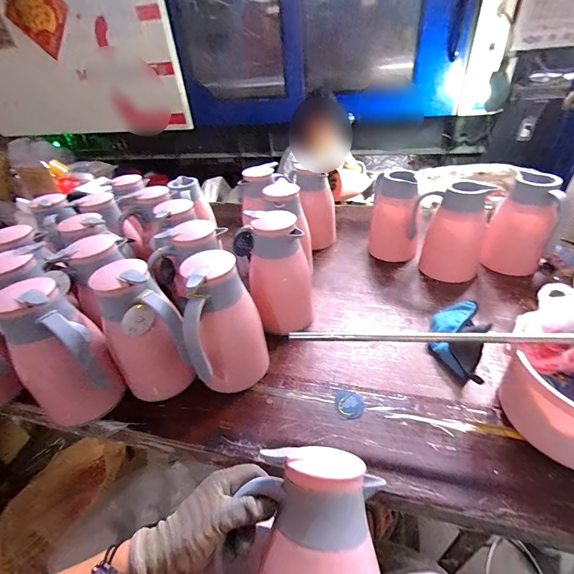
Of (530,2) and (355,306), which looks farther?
(530,2)

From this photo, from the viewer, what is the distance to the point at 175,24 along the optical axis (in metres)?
1.905

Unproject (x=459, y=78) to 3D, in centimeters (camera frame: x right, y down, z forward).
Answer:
(90.5, -109.8, 167.5)

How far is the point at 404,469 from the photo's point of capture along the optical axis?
0.475 metres

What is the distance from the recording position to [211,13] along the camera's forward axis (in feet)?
6.665

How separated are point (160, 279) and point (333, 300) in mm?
397

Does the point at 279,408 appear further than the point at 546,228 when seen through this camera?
No

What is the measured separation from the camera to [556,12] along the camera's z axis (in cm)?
146.9

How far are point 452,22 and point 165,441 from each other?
2112 mm

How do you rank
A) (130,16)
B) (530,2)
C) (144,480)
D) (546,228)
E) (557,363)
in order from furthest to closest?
(130,16), (530,2), (144,480), (546,228), (557,363)

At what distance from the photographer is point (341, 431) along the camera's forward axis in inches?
20.76

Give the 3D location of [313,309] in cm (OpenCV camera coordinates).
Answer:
(6.4, 5.3, 75.8)

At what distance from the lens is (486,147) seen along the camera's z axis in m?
2.070

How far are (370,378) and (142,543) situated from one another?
430mm

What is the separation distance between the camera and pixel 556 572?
2.987 feet

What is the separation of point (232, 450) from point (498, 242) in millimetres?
794

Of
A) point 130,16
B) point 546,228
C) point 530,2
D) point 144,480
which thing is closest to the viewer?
point 546,228

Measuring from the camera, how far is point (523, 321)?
49.9 centimetres

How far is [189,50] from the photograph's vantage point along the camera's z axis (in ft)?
6.772

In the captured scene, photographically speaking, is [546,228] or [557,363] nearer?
[557,363]

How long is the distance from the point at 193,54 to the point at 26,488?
245.1 centimetres

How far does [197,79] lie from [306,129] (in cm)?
108.6

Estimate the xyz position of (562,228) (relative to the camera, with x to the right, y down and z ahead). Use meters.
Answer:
(0.640, -0.137, 0.742)
